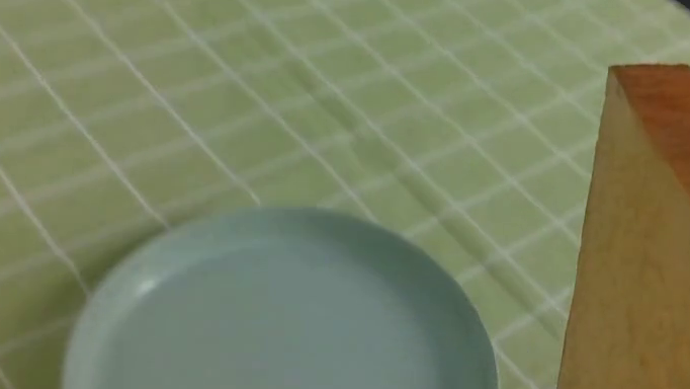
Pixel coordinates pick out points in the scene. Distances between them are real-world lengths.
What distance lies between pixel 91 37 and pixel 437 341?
29.2 centimetres

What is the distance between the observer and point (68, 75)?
0.553m

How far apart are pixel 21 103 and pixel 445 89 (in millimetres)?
260

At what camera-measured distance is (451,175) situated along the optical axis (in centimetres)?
55.8

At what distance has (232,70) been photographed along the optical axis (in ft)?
1.924

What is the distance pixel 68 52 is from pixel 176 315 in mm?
204

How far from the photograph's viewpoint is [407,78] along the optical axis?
2.008 ft

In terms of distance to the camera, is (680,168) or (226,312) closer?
(680,168)

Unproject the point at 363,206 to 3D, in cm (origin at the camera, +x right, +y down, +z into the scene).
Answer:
(1.1, 0.7, 52.7)

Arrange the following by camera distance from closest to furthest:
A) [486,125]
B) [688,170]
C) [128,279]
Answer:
[688,170]
[128,279]
[486,125]

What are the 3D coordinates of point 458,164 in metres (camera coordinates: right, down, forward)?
(0.071, -0.019, 0.566)

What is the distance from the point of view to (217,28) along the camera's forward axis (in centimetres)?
61.2

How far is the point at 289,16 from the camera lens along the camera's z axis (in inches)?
24.97

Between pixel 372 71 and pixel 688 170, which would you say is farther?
pixel 372 71

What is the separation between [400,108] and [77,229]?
0.707 feet

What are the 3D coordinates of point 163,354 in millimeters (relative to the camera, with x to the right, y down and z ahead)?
(-81, 72, 432)

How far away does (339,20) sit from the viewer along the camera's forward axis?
641mm

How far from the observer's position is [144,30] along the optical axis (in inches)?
23.46

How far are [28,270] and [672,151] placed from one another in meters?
0.385

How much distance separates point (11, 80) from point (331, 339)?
0.241m

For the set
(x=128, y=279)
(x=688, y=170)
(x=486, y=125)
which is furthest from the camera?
(x=486, y=125)

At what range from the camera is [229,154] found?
53.4cm

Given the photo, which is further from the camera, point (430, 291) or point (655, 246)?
point (430, 291)
